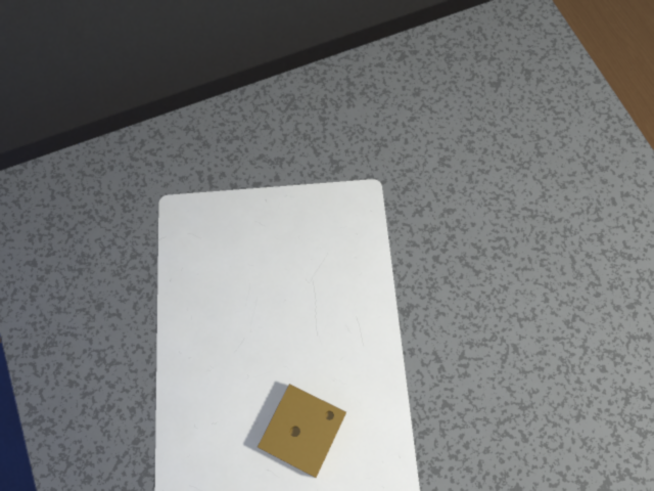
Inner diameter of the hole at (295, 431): 0.011 m
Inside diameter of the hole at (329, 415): 0.010 m
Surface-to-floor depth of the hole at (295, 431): 0.009 m
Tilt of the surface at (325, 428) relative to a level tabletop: 0°
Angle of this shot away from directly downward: 21°
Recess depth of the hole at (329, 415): 0.007 m
